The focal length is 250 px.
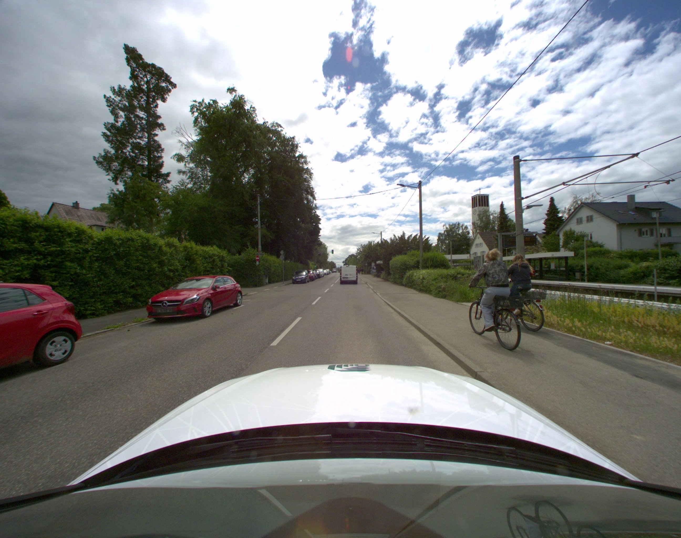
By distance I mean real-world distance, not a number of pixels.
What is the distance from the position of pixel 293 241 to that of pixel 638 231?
5302cm

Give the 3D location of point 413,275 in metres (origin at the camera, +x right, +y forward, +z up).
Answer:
(5.01, 18.55, -0.57)

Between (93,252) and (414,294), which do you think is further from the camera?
(414,294)

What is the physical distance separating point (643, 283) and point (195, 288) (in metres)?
27.9

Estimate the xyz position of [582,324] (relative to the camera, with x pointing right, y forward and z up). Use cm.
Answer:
(564, 605, -133)

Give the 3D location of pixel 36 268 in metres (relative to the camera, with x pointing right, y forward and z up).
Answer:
(-9.21, 7.60, -0.03)

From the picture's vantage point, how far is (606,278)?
2069 cm

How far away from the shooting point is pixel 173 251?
1291cm

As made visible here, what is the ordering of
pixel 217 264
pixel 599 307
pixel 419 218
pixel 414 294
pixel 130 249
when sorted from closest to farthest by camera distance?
1. pixel 599 307
2. pixel 130 249
3. pixel 414 294
4. pixel 217 264
5. pixel 419 218

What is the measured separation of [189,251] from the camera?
46.6ft

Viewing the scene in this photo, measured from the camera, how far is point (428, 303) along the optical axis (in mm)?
10582

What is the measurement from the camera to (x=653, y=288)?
14.6m

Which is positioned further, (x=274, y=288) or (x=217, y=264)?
(x=274, y=288)

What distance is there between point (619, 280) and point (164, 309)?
2933 centimetres

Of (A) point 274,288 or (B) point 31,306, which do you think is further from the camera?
(A) point 274,288

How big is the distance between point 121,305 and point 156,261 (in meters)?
2.47

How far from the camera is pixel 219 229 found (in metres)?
31.2

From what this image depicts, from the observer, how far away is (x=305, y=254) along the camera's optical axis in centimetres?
5488

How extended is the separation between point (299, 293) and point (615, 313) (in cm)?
1418

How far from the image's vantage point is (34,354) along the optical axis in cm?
414

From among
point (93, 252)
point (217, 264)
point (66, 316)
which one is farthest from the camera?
point (217, 264)

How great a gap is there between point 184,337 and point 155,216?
1625 centimetres

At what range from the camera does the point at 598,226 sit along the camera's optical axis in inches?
1512
